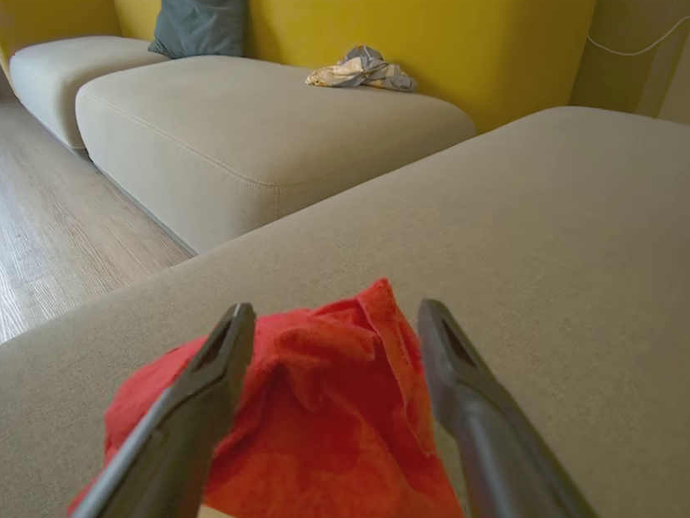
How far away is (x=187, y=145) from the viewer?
71.9 centimetres

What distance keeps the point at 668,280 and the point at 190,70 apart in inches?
42.78

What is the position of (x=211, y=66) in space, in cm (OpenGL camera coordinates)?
(-35.0, 50.6, -105.5)

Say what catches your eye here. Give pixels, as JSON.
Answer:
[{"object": "red garment", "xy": [316, 440]}]

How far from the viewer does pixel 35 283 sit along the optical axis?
3.044ft

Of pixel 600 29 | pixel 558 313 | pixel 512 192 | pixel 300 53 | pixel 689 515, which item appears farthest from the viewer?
pixel 300 53

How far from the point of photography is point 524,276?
14.23 inches

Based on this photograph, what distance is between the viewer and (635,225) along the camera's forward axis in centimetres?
41.8

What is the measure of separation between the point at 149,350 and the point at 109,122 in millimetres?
885

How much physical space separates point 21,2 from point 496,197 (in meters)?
2.32

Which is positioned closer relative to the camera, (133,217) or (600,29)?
(600,29)

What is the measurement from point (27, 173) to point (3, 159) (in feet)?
0.77

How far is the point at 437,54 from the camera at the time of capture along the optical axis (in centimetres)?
84.5

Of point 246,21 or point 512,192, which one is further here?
point 246,21

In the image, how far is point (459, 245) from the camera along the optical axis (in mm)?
400

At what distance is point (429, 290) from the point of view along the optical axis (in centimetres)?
34.9

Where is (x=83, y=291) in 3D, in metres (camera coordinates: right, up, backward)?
(-0.586, -0.074, -0.900)

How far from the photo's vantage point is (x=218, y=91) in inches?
34.22
